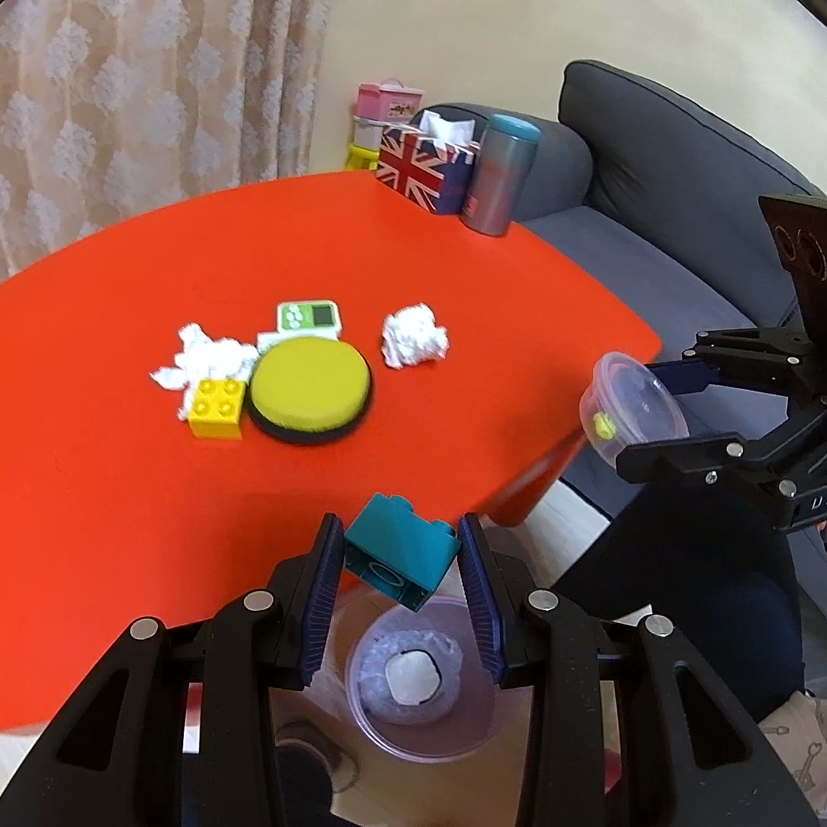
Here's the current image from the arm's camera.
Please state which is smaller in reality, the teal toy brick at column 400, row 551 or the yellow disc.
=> The teal toy brick.
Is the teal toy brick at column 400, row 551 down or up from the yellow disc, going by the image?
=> Down.
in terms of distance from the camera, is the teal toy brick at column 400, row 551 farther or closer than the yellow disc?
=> Closer.
